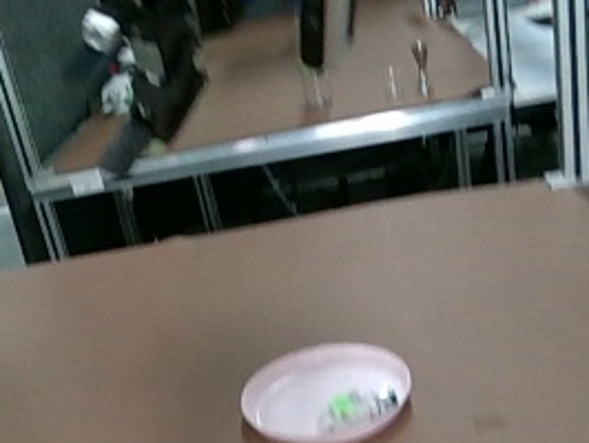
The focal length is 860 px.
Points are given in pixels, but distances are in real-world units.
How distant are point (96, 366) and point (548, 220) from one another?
692 mm

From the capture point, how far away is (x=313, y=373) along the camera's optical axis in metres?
0.96

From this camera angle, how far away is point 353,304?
1141 millimetres

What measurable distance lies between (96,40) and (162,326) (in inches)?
25.06

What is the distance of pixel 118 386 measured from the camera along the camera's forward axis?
103.2cm

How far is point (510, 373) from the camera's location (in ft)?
3.01

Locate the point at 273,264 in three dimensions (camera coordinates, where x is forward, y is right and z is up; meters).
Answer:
(1.325, -0.034, -0.068)

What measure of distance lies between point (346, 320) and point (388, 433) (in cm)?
26.6

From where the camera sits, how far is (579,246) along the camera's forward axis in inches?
47.09

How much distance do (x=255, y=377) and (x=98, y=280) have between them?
0.53 meters

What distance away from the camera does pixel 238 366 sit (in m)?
1.03

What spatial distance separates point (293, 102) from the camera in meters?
2.31

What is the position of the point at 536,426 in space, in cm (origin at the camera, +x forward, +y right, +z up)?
(82.4, 23.3, -19.8)

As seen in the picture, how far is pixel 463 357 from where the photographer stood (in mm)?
968

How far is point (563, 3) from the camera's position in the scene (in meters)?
1.34

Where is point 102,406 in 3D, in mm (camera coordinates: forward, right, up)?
(996, -229, -221)
